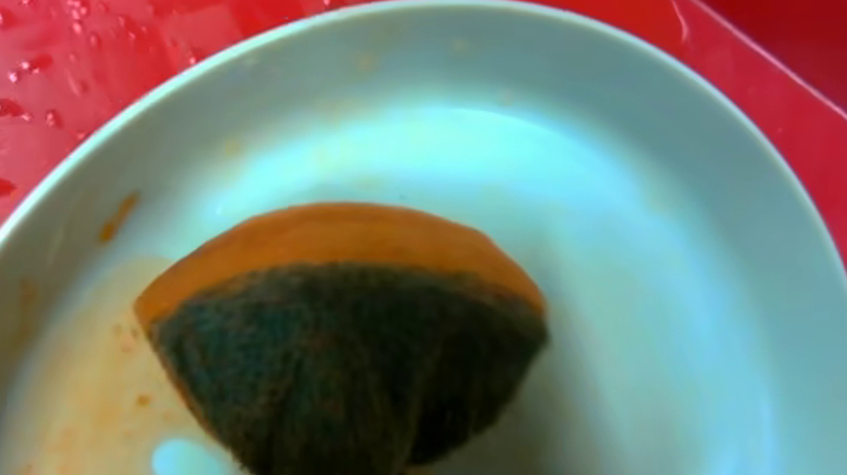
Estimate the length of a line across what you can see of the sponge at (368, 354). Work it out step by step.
Physical size ≈ 4.8 cm
Endpoints: (250, 221), (452, 450)
Size in the image = √((452 − 250)² + (450 − 221)²) = 305 px
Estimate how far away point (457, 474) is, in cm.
11.0
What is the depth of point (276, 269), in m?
0.08
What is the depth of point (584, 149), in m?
0.11
